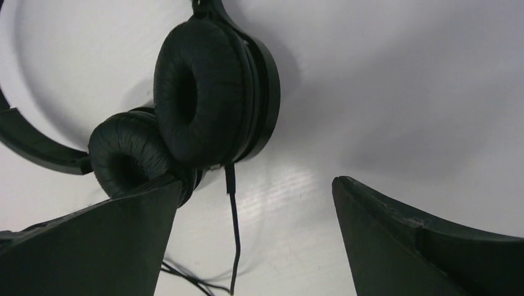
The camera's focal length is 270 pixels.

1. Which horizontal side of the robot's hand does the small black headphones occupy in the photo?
Left
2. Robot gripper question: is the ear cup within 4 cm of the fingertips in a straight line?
No
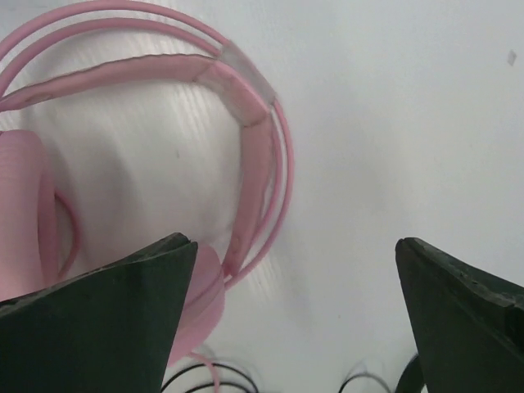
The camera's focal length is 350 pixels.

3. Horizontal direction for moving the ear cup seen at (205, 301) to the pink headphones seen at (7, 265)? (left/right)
Left
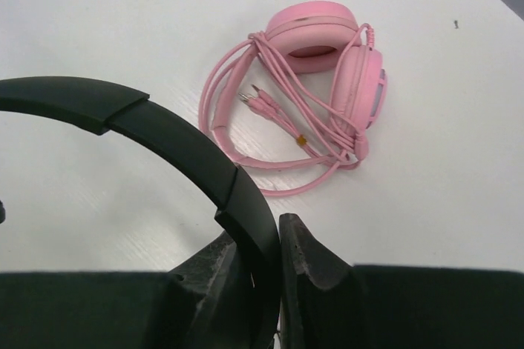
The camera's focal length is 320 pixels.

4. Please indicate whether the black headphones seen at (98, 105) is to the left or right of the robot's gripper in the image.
Left
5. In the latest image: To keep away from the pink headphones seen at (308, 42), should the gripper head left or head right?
Left
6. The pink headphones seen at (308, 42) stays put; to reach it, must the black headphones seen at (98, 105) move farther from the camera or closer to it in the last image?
Farther
